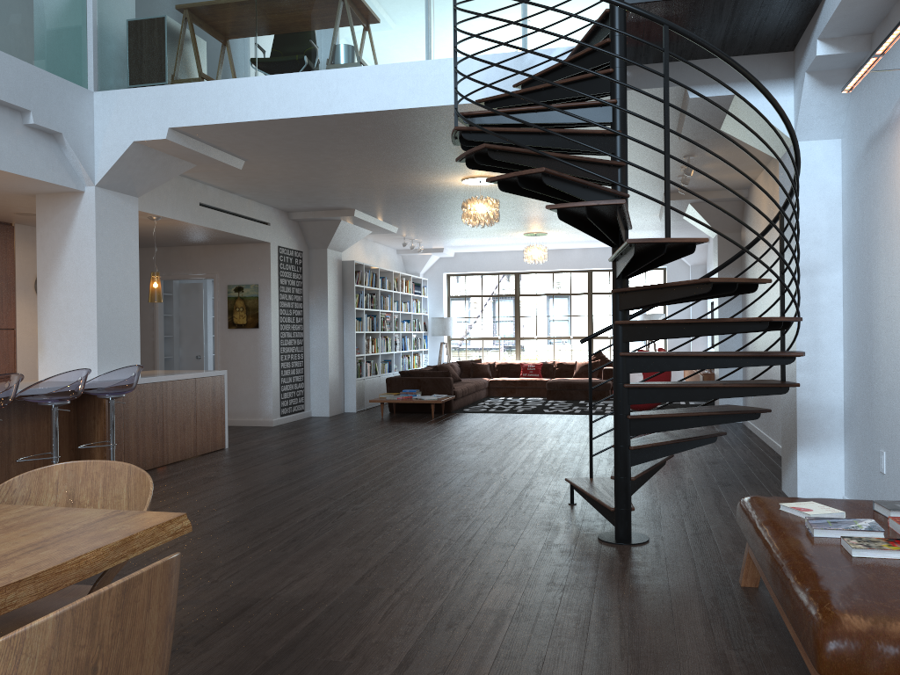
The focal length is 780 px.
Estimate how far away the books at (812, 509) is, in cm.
332.6
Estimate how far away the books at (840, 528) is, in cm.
300.3
